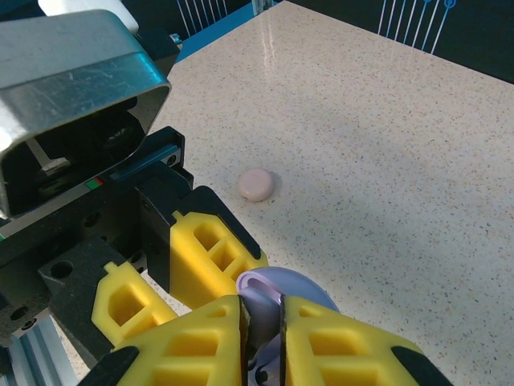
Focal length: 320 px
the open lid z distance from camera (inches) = 4
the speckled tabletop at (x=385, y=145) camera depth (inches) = 18
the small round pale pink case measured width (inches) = 2
